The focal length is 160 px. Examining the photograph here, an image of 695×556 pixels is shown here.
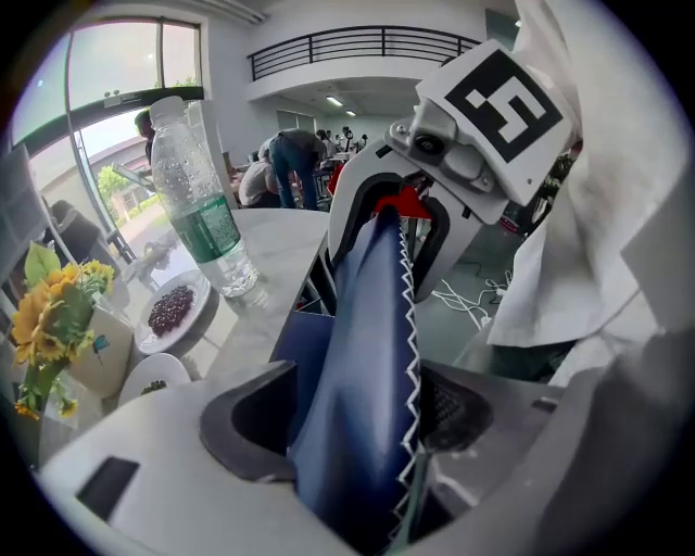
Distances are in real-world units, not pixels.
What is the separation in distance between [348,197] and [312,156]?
6.048ft

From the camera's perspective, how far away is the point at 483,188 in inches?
3.87

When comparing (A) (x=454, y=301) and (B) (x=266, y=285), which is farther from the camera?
(A) (x=454, y=301)

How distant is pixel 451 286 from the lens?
123.5 centimetres

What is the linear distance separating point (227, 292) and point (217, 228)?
0.295 feet

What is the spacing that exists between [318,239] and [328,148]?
3.63 m

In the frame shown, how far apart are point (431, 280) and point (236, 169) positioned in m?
4.42

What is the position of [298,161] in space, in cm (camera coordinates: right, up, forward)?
(-53.5, 119.5, 142.4)

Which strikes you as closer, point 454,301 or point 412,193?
point 412,193

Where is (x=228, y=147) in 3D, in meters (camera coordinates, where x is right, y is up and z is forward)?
(-2.714, 2.921, 2.550)

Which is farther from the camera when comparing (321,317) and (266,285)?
(321,317)

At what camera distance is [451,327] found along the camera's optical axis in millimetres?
987

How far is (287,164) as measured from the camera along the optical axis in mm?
1475

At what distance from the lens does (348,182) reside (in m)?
0.12

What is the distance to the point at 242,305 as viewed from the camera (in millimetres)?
185

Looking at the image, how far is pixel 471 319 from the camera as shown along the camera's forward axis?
3.297 ft

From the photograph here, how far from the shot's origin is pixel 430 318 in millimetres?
1041

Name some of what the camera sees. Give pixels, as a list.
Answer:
- navy backrest (368,325)
